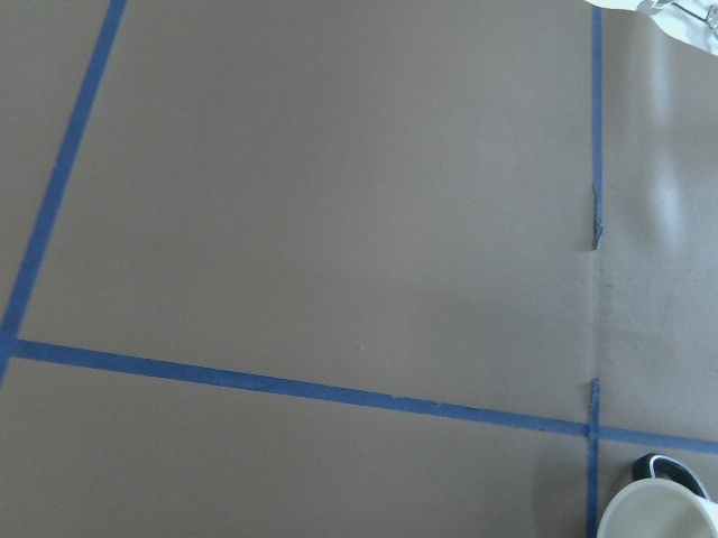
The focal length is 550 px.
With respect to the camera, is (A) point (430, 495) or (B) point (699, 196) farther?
(B) point (699, 196)

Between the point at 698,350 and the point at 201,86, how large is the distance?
485mm

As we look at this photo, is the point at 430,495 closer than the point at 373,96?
Yes

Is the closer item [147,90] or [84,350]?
[84,350]

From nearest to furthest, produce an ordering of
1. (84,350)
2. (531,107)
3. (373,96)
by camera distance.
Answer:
(84,350)
(373,96)
(531,107)

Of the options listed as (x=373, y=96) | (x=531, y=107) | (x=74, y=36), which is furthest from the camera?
(x=531, y=107)

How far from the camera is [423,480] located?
1.273 feet

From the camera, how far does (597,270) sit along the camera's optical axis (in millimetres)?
487

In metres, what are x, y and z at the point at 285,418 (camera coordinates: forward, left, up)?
(0.365, 0.079, -0.100)

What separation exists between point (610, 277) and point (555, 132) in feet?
0.47

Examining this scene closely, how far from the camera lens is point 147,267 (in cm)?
35.6

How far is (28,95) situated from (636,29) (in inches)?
21.55

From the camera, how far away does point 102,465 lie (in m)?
0.32

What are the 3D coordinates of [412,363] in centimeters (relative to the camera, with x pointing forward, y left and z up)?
(40.4, -0.5, -7.0)

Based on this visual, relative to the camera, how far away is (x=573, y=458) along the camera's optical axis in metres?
0.44

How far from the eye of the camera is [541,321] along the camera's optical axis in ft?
1.49

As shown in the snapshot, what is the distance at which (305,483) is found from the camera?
359mm

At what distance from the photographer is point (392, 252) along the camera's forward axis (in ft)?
1.38

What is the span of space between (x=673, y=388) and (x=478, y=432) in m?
0.20

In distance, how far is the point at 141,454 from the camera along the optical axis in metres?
0.33

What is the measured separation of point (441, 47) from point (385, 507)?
1.246ft

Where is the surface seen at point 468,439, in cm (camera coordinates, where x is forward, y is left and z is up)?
(40.8, -4.7, -12.7)

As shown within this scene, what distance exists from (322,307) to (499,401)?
0.510ft
